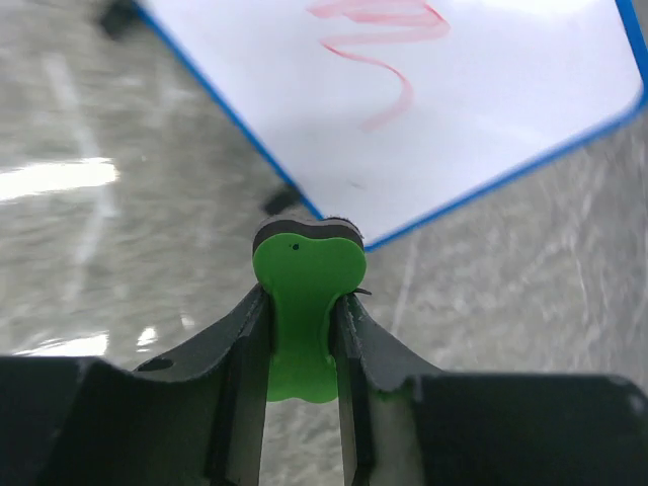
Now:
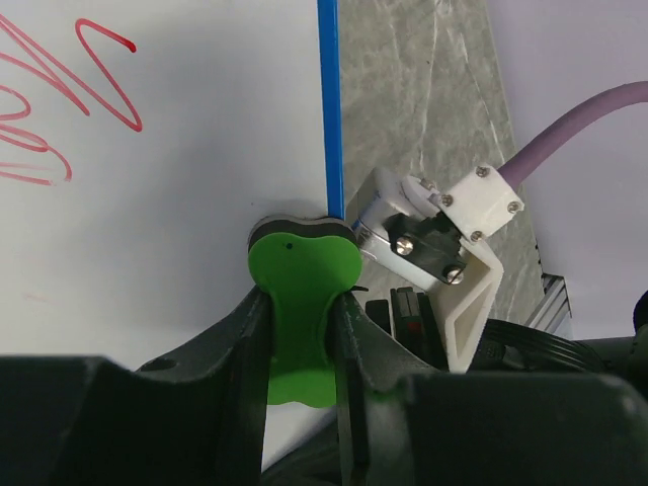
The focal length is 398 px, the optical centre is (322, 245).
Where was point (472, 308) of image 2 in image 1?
moved
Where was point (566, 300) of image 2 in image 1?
out of view
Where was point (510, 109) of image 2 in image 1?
out of view
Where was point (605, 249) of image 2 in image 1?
out of view
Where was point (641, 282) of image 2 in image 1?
out of view
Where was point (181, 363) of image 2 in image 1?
on the gripper
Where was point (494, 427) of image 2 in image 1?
on the gripper
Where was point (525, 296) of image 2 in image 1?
hidden
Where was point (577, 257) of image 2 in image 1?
out of view
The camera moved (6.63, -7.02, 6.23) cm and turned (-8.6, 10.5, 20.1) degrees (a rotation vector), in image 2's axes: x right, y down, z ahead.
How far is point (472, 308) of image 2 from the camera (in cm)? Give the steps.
Match in image 1: it moved, so can't triangulate
Depth ≈ 13.8 cm
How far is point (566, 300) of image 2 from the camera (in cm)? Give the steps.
Match in image 1: out of view, so can't triangulate
Depth ≈ 67.6 cm
